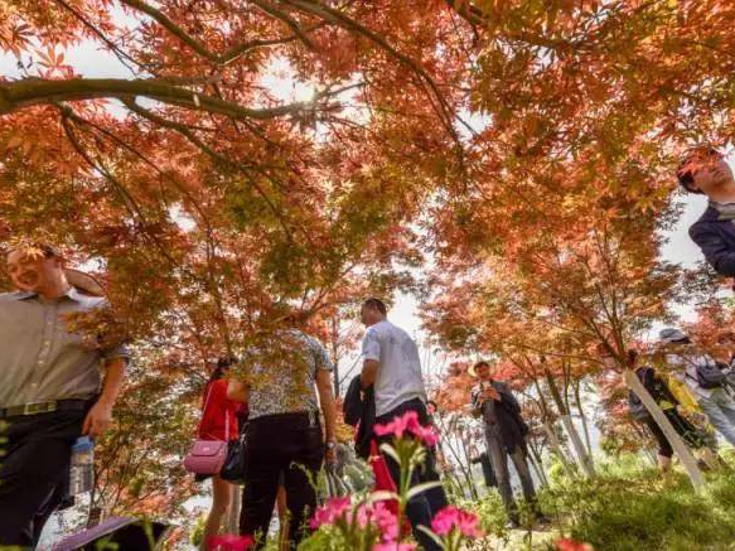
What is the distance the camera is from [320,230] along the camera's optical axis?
3.16m

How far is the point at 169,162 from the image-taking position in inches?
125

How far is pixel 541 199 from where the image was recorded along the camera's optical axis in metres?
2.93

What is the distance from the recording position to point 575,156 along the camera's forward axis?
2305 mm

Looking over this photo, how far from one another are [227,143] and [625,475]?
810cm

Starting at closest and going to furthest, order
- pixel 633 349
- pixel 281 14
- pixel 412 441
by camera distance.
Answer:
pixel 412 441 → pixel 281 14 → pixel 633 349

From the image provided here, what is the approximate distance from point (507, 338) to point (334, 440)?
3186mm

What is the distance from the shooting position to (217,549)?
39.4 inches

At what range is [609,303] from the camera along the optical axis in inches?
192

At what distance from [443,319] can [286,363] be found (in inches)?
196

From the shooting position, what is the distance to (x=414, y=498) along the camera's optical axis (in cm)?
262

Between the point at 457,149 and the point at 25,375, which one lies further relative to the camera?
the point at 457,149

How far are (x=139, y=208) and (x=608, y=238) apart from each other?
4489 mm

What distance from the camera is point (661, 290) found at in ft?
18.5

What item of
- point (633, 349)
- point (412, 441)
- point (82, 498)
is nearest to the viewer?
point (412, 441)

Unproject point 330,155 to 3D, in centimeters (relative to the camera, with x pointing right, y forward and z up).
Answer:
(-27, 331, 90)

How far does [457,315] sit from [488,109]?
17.7ft

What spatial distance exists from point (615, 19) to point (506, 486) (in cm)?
469

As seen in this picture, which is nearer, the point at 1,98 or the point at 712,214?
the point at 1,98

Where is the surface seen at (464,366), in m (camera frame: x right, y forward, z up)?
(2.12, 9.48, -1.97)

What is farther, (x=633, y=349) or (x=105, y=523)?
(x=633, y=349)

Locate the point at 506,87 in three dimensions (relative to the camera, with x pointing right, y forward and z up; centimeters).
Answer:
(63, 197, 85)

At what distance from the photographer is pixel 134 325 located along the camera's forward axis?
232cm
